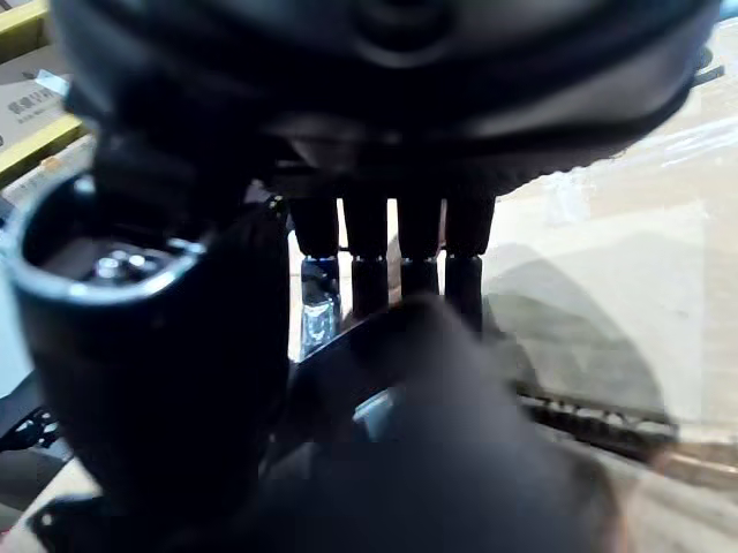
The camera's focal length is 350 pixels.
Operator: Which is at a greater distance from the camera, point x=697, y=491 or point x=691, y=375? Reply in plain English.
Robot: I think point x=691, y=375.
Operator: Which is at a greater distance from the camera, point x=57, y=498 or point x=697, y=429? Reply in plain English.
Robot: I think point x=57, y=498.
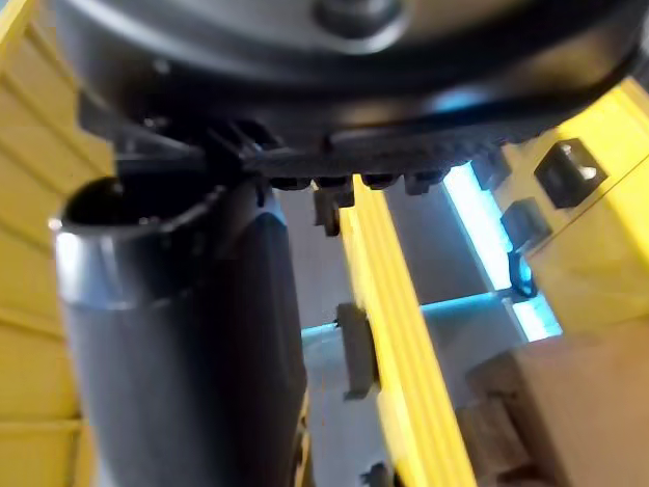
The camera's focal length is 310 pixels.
Operator: Which is at a greater distance from the camera, point x=459, y=461 or point x=74, y=353? Reply in plain English.
Robot: I think point x=459, y=461.
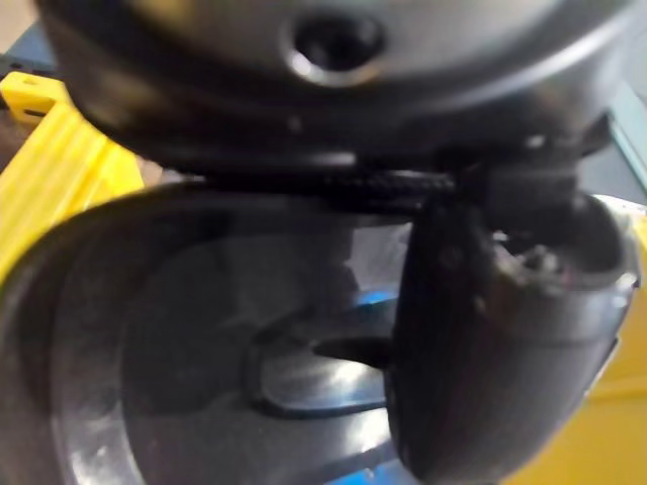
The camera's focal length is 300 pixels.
Operator: Which is at a greater distance from the camera, point x=282, y=331 or point x=459, y=311? Reply in plain English.
Robot: I think point x=282, y=331.
